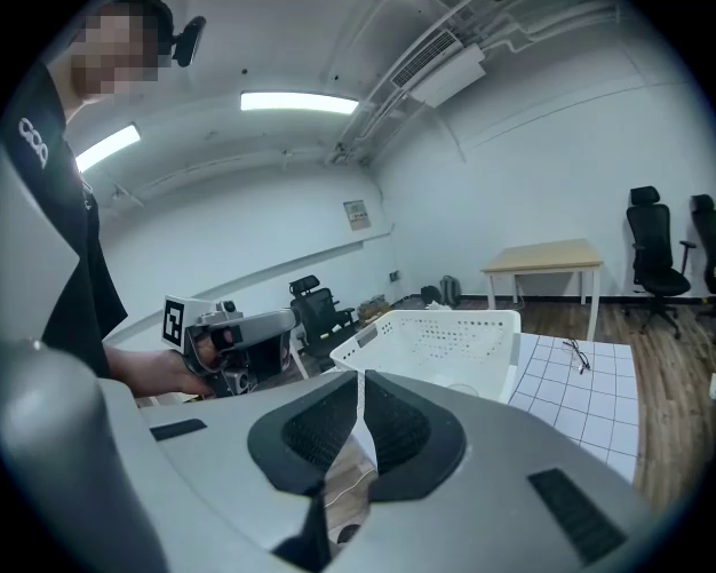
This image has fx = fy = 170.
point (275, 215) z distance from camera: 244.6 cm.
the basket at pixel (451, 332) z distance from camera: 40.7 cm.
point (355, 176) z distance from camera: 313.3 cm.
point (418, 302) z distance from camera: 324.5 cm.
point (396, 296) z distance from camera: 354.9 cm.
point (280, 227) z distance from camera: 249.0 cm.
